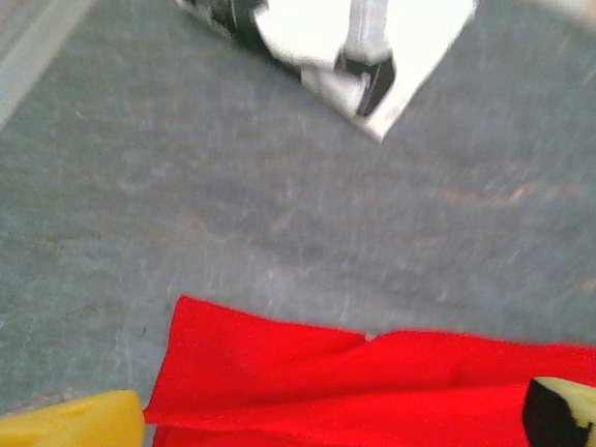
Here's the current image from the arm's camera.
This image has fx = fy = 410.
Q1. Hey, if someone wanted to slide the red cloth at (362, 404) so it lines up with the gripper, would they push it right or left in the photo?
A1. left

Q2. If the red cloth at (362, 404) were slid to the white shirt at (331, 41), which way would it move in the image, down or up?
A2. up

